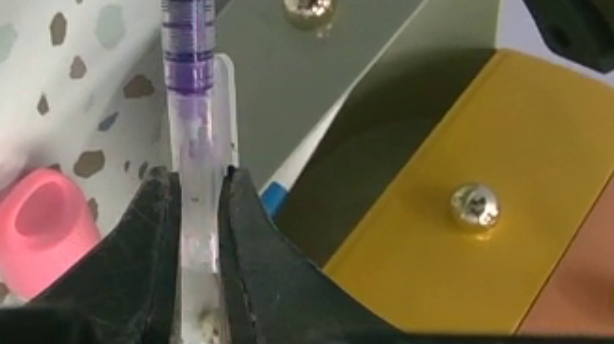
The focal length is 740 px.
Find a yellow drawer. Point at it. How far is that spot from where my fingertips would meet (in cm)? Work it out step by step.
Where the fingertips would meet: pixel (198, 178), depth ≈ 14.9 cm
Yellow drawer: pixel (538, 133), depth ≈ 35.6 cm
Ahead = object depth − fingertip depth = 35.6 − 14.9 = 20.7 cm
Right of the fingertips ≈ 16.3 cm
Down from the fingertips ≈ 0.3 cm
Total distance = √(ahead² + right² + down²) = √(20.7² + 16.3² + 0.3²) = 26.3 cm
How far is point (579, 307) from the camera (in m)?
0.30
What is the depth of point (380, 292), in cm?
31.9
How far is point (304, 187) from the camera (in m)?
0.43
